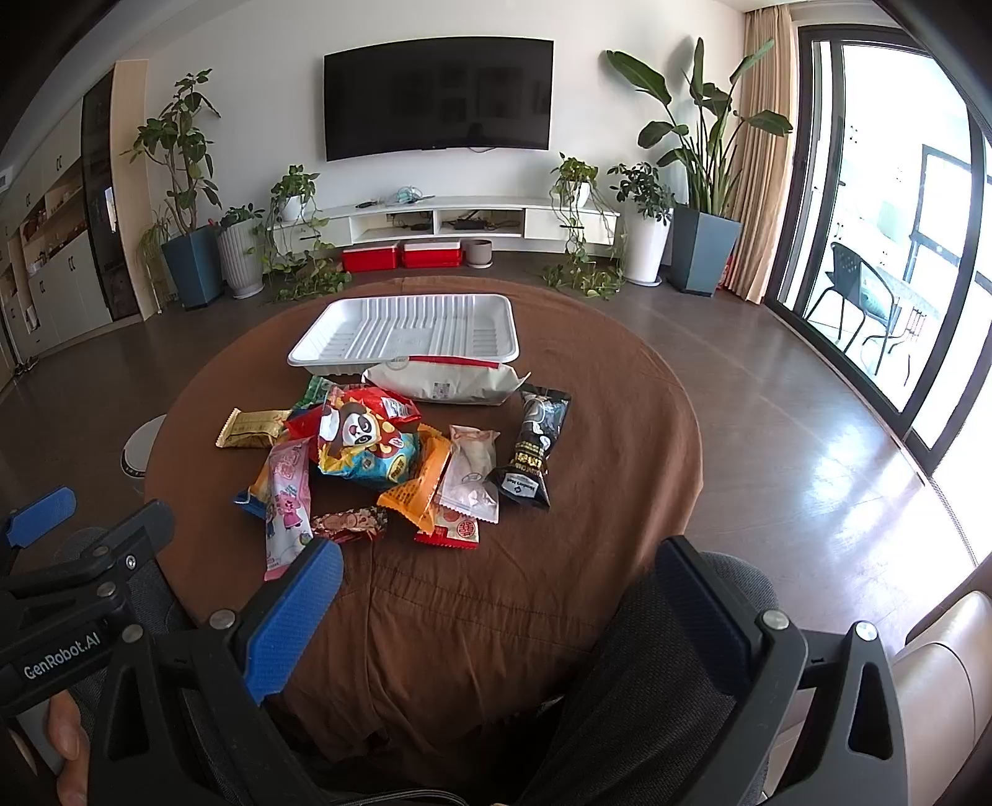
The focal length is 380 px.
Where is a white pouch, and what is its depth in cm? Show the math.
Location: (444, 382)
Endpoints: (442, 403), (444, 363)
Apparent span = √((444 - 442)² + (403 - 363)²) = 40 px
Physical span ≈ 3.9 cm
Depth = focal length · physical span / apparent span = 380 · 3.9 / 40 = 37.0 cm
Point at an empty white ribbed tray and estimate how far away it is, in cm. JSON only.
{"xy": [407, 329], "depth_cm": 51.8}
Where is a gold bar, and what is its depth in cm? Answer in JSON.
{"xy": [250, 428], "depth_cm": 31.8}
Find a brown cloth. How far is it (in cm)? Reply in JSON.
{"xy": [620, 447], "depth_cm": 35.4}
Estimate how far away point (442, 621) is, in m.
0.224
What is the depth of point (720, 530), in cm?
86.1
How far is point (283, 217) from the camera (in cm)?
172.5
